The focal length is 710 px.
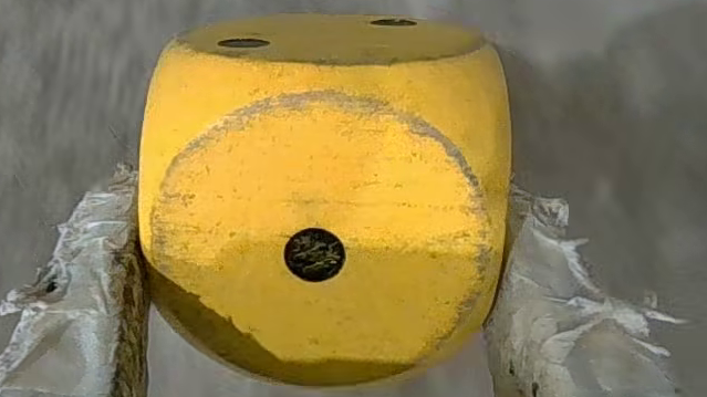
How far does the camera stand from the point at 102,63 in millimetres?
166

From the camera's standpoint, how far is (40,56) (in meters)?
0.166

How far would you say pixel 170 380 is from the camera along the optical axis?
196mm

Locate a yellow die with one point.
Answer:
(323, 201)

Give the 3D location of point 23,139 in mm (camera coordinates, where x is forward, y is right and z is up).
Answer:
(172, -85, 15)

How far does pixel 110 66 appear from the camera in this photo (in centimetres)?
16.7

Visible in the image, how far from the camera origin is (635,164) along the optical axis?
172mm

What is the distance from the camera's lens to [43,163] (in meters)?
0.174

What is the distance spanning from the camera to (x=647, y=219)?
17.5 cm

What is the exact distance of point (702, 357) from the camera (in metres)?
0.190

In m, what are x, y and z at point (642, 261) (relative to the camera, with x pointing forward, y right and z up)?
(0.177, 0.067, -0.015)
